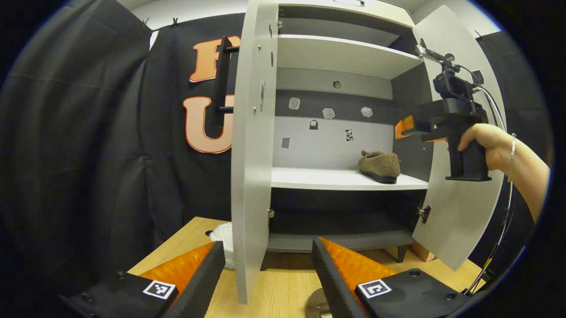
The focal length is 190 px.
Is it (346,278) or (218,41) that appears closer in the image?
(346,278)

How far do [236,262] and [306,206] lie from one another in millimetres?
551

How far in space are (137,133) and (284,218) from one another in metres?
0.88

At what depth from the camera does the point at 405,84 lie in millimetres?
589

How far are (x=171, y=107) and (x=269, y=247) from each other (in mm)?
904

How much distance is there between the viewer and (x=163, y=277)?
7.2 cm

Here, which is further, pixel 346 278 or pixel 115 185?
pixel 115 185

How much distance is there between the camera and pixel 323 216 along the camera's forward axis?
660 mm

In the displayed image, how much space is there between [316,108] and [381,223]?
0.58m

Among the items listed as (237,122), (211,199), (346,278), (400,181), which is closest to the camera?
(346,278)

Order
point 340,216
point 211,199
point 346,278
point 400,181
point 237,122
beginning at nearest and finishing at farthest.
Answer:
point 346,278, point 237,122, point 400,181, point 340,216, point 211,199

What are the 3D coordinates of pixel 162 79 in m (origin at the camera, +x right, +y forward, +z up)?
(-0.662, 0.799, 0.508)

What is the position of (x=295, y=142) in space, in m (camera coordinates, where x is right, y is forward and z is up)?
(0.053, 0.774, 0.076)

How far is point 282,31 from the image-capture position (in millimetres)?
737

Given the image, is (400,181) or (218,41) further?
(218,41)

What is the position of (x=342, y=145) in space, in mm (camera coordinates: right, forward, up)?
(258, 780, 67)

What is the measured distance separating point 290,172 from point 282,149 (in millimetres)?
195

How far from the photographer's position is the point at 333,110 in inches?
30.23

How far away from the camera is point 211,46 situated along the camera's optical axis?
32.04 inches

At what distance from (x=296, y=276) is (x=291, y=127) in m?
0.62

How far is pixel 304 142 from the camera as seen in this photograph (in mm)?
774

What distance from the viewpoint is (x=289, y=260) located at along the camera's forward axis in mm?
535

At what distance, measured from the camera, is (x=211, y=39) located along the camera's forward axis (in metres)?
0.81
